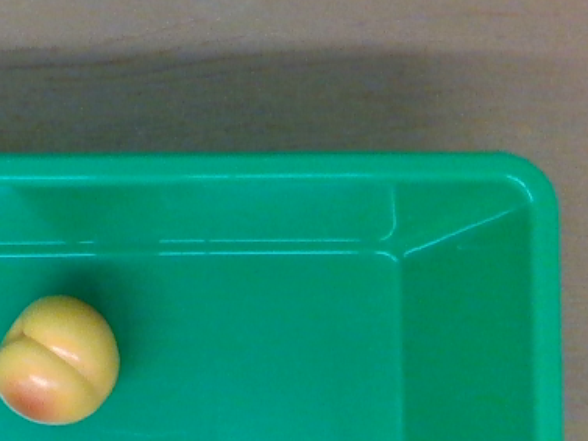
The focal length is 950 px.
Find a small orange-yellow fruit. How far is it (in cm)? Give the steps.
Location: (56, 363)
Edge pixels: (23, 415), (94, 309)
Size in pixels = sqrt((94 - 23)^2 + (415 - 309)^2) = 128 px
Actual size ≈ 6.1 cm
Distance = focal length * actual size / size in pixels = 950 * 6.1 / 128 = 45.3 cm
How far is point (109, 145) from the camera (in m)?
0.50
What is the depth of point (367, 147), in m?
0.50
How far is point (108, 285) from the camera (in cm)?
49.5
